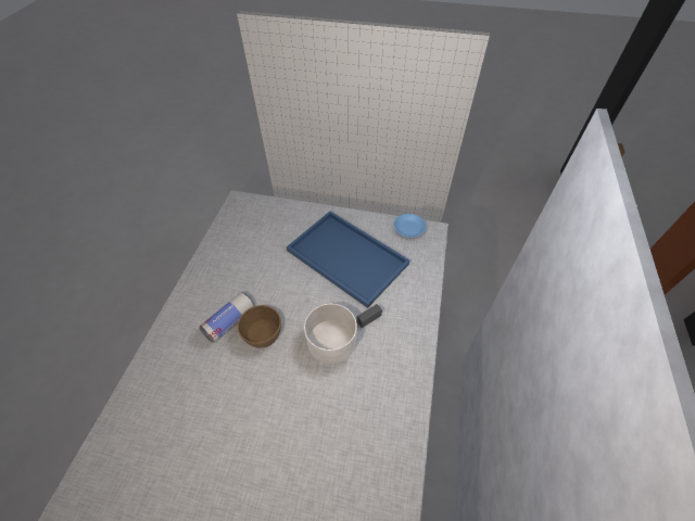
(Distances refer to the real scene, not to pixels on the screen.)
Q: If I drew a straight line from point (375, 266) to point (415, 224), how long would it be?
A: 8.0 inches.
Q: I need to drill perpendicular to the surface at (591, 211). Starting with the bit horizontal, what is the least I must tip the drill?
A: 0°.
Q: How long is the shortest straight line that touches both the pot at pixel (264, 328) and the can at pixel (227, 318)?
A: 0.4 inches.
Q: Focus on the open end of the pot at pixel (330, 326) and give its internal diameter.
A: 4.6 inches.
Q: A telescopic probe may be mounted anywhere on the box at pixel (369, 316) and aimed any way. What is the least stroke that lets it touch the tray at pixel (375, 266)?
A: 0.7 inches.
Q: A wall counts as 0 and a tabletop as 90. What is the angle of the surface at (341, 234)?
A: 90°.
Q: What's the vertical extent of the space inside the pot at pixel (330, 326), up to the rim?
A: 2.9 inches.
